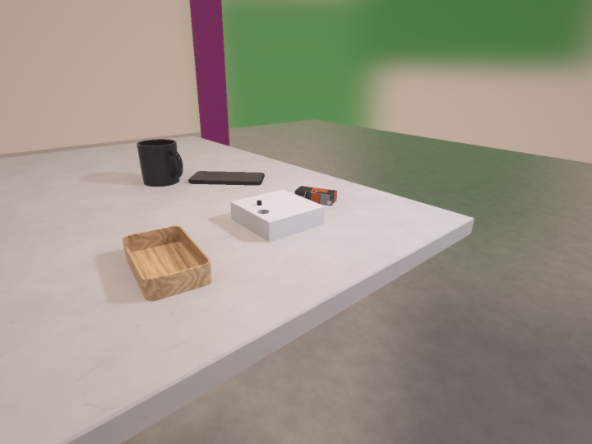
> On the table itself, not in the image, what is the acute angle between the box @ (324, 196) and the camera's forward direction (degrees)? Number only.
69
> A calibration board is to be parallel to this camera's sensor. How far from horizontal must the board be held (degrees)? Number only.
67
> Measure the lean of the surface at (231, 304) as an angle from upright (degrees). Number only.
90
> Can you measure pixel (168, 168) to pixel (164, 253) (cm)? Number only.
30.0
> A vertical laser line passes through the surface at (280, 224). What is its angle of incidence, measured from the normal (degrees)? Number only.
90
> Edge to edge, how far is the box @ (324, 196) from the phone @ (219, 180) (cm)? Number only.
10.0
